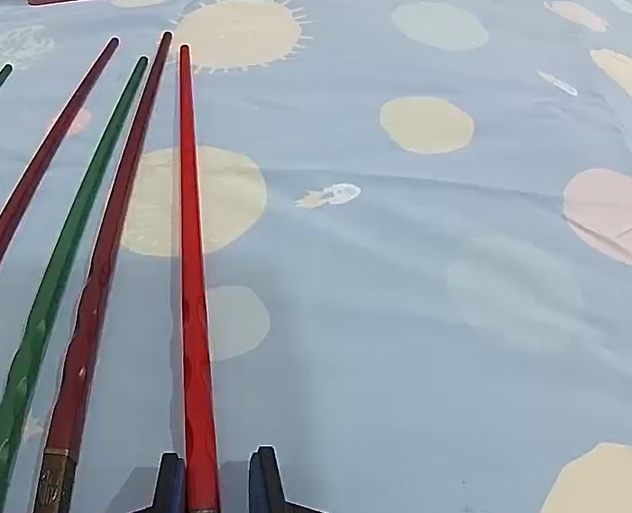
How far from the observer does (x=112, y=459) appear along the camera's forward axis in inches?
4.80

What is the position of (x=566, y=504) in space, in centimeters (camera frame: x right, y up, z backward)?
(6.4, -5.7, -11.8)

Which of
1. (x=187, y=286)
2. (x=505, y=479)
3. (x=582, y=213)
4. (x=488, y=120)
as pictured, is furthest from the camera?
(x=488, y=120)

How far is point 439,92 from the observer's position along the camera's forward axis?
0.714 ft

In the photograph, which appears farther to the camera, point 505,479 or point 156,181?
point 156,181

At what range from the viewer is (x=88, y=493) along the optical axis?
0.116m

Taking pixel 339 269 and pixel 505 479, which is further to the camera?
pixel 339 269

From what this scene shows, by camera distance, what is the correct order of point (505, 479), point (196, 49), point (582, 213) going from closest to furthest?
1. point (505, 479)
2. point (582, 213)
3. point (196, 49)

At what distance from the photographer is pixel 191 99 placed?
8.34 inches

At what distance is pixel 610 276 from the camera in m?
0.162

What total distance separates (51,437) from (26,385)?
0.061 feet

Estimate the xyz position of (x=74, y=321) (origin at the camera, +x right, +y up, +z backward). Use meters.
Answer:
(-0.068, -0.017, -0.147)

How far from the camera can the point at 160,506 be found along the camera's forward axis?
87 mm

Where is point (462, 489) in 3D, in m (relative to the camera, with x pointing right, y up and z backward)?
(0.036, -0.053, -0.121)

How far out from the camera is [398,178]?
185 millimetres

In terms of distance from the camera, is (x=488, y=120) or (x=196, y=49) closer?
(x=488, y=120)

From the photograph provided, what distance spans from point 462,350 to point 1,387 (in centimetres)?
12.6

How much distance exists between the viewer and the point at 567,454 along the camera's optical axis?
4.99 inches

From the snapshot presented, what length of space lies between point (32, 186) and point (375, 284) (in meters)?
0.123

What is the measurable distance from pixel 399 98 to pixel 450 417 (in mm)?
130

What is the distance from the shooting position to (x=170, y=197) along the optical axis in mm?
178

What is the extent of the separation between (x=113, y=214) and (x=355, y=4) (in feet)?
0.571

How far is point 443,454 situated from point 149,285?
0.093 meters
